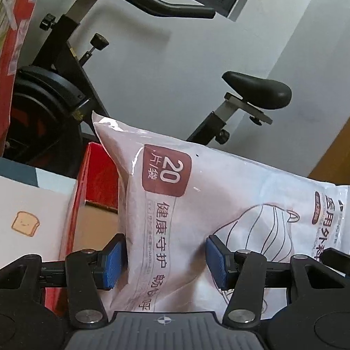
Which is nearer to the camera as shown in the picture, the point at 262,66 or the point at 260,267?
the point at 260,267

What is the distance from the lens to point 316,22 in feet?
2.692

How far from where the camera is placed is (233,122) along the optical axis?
1191 millimetres

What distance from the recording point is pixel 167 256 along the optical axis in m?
0.125

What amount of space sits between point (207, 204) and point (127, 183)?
0.144ft

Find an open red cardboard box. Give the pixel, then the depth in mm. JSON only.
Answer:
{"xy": [97, 184], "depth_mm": 417}

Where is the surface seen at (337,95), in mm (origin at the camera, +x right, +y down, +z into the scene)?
(521, -255, 679)

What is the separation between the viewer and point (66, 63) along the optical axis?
669mm

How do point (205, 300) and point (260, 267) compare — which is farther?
point (205, 300)

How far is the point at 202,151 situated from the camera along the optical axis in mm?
139

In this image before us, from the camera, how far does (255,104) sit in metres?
0.791

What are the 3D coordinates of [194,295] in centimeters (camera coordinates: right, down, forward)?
(1.2, 6.9, 13.6)

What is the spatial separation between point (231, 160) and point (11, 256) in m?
0.316

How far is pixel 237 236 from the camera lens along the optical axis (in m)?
0.143

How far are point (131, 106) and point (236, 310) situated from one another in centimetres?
107.7

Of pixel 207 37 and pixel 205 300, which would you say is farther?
pixel 207 37

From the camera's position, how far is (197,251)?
133 millimetres

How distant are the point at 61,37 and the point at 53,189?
477mm
